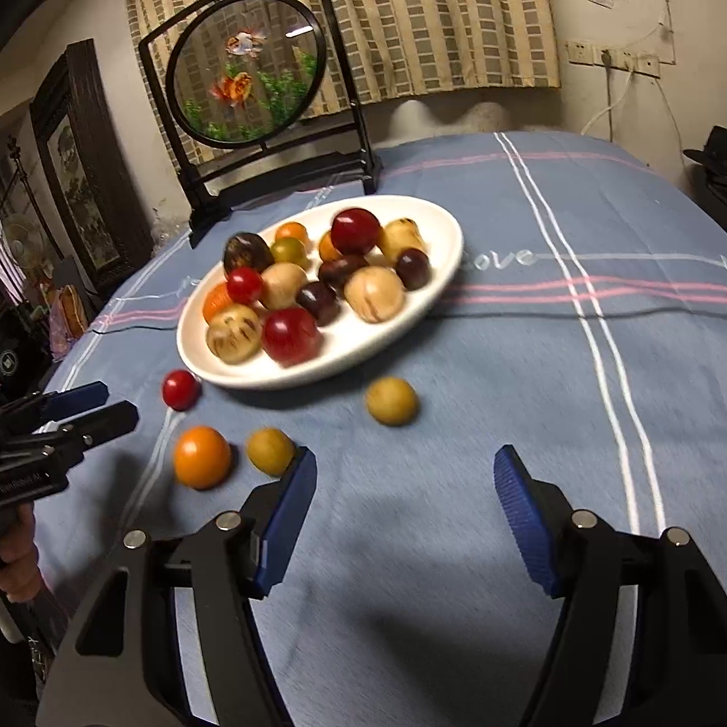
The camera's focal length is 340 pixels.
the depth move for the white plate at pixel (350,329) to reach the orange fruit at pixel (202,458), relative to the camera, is closer
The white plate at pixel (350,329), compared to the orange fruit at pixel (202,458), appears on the right side in the image.
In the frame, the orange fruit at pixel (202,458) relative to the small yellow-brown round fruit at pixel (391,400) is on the left.
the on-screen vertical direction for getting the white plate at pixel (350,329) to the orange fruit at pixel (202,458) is down
